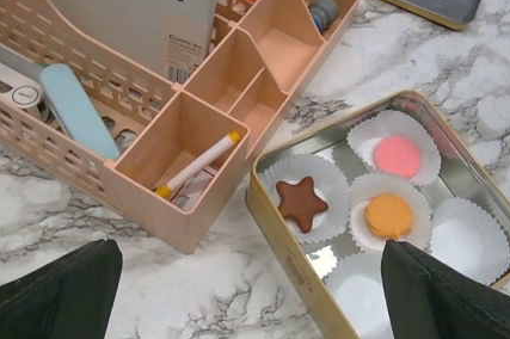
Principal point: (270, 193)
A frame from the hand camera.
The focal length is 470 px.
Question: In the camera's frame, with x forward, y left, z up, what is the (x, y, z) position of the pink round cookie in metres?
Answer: (0.446, -0.122, 0.037)

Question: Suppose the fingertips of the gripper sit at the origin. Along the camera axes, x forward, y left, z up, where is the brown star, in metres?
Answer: (0.257, -0.035, 0.009)

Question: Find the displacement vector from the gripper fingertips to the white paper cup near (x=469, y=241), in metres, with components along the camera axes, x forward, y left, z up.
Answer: (0.267, -0.185, -0.024)

